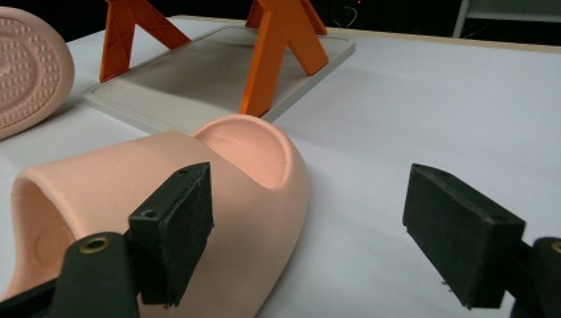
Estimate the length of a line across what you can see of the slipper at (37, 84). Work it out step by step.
Actual size ~ 10.6 cm
Edges: (37, 17), (37, 123)
Apparent size = 123 - 17 = 106 px
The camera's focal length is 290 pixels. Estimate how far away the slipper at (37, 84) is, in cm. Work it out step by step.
Distance from the camera = focal length * actual size / apparent size = 290 * 10.6 / 106 = 29.0 cm
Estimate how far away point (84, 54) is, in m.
0.489
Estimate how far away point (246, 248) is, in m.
0.121
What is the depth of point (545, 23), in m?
1.657
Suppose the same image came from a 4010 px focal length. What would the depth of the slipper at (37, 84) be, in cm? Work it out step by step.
Distance from the camera = focal length * actual size / apparent size = 4010 * 10.6 / 106 = 401.0 cm
